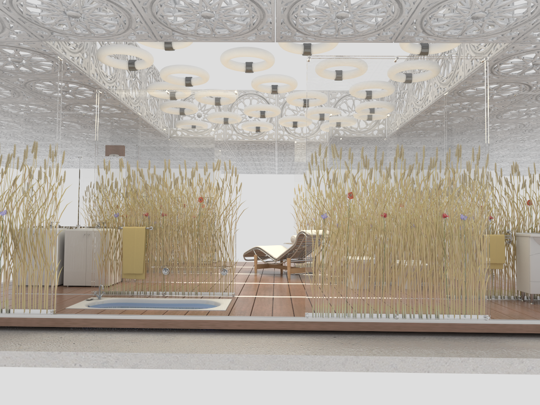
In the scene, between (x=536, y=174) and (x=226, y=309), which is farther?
(x=536, y=174)

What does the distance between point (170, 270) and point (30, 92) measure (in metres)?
2.56

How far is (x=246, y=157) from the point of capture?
13701 millimetres

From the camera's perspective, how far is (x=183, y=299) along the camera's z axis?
5.59 meters

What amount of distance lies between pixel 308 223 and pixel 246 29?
198 centimetres

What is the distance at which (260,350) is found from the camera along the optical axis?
4.01 m

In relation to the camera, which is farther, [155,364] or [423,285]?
[423,285]

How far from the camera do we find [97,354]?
3.92 metres

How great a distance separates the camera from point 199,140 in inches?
233

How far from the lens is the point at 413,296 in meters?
4.57

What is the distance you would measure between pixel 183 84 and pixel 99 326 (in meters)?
3.91

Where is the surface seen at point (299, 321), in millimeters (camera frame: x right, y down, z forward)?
(293, 1173, 4594)

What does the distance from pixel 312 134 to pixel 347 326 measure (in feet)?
6.30

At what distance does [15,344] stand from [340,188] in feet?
10.8

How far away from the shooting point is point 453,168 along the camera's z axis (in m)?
4.61

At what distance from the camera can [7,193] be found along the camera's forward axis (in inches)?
184

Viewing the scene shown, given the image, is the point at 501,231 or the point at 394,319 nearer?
the point at 394,319

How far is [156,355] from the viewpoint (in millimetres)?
3912

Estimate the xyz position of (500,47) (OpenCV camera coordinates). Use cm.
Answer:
(249, -167, 505)

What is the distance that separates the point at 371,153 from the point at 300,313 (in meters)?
1.78

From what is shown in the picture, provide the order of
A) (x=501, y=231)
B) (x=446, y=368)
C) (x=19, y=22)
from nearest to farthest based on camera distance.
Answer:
(x=446, y=368) < (x=19, y=22) < (x=501, y=231)

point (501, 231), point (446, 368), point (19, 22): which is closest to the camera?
point (446, 368)

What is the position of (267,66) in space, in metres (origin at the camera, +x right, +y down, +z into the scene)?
(-0.03, -1.81, 6.22)
